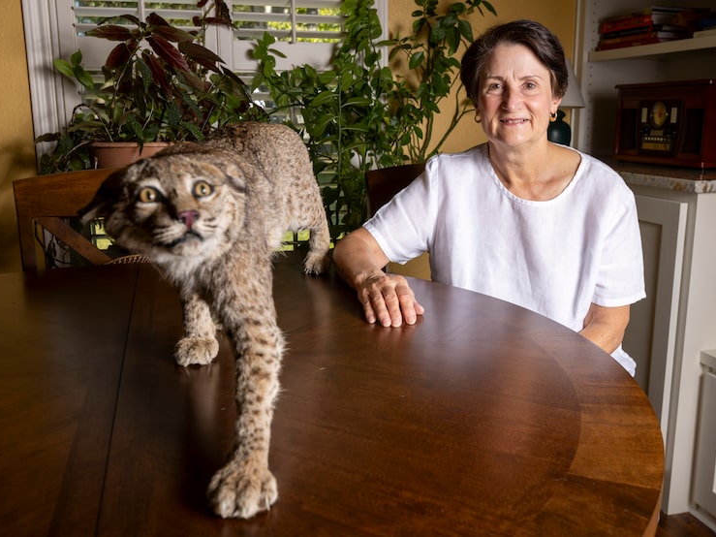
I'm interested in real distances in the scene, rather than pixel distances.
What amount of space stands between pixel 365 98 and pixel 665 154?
128 centimetres

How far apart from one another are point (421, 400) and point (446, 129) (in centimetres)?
252

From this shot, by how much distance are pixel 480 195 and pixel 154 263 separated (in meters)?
1.15

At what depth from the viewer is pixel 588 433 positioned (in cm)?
86

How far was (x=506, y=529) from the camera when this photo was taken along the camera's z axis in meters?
0.67

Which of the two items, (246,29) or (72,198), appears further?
(246,29)

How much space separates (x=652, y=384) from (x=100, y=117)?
2349 millimetres

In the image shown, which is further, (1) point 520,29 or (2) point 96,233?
(2) point 96,233

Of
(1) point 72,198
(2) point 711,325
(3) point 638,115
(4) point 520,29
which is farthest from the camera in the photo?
(3) point 638,115

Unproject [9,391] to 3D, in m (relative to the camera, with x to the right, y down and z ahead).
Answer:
(-0.54, 0.19, 1.02)

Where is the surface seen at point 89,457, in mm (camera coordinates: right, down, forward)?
(-336, 236, 828)

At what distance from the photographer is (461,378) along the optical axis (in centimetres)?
103

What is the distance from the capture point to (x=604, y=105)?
341cm

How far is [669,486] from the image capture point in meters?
2.49

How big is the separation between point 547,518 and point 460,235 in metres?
1.19

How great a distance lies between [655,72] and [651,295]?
1517 mm

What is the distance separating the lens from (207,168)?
75 cm

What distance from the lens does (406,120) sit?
309 centimetres

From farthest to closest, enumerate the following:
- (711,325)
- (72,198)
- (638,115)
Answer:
(638,115)
(711,325)
(72,198)

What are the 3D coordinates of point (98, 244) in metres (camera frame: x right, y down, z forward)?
(-1.11, -0.10, 2.83)

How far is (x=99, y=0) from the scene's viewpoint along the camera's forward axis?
2760 millimetres

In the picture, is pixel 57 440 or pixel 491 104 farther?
pixel 491 104

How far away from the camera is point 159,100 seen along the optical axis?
2457 mm
